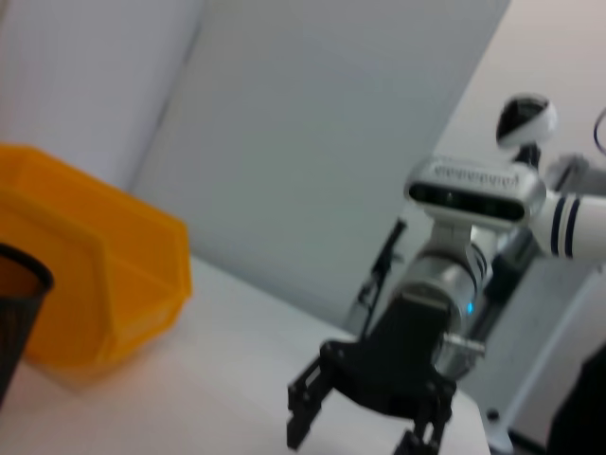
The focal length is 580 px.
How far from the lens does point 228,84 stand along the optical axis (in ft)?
2.87

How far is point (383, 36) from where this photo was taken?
82.1 cm

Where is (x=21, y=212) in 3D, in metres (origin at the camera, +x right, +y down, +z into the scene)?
(-0.202, -0.013, 0.428)

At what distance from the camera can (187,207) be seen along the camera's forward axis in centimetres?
90.3

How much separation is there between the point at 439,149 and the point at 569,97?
23.61 inches

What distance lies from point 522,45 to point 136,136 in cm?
229.2

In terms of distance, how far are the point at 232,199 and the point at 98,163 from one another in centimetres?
20.3

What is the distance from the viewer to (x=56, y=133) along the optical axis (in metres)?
0.65

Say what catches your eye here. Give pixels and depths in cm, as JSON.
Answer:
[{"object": "trash can", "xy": [95, 275], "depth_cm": 41.6}]

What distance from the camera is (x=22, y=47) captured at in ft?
1.77

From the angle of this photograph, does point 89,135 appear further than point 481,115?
No

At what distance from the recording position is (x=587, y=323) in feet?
9.07

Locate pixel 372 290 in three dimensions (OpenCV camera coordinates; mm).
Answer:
(355, 283, 2696)

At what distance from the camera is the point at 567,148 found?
2.63 metres

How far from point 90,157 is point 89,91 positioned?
10.6 centimetres

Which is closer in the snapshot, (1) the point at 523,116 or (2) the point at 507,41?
(1) the point at 523,116

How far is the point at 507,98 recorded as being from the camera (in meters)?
2.67

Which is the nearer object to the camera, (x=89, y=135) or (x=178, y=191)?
(x=89, y=135)
